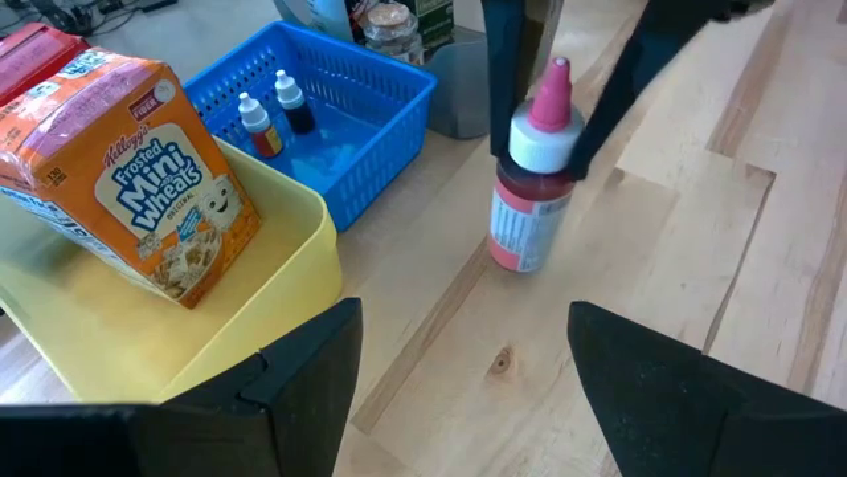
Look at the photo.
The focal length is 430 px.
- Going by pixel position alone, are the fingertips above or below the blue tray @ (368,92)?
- below
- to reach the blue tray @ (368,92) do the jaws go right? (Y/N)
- N
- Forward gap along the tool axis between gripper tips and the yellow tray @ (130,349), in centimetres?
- 11.3 centimetres
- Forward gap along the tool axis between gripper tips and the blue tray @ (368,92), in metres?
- 0.228 metres
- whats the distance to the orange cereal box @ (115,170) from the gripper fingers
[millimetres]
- 171 millimetres
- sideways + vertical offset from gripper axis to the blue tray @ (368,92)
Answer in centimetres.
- left by 5.3 centimetres; up by 5.2 centimetres
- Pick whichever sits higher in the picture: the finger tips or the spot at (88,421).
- the finger tips
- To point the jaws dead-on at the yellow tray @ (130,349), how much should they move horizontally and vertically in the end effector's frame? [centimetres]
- left by 18.3 centimetres; down by 8.7 centimetres
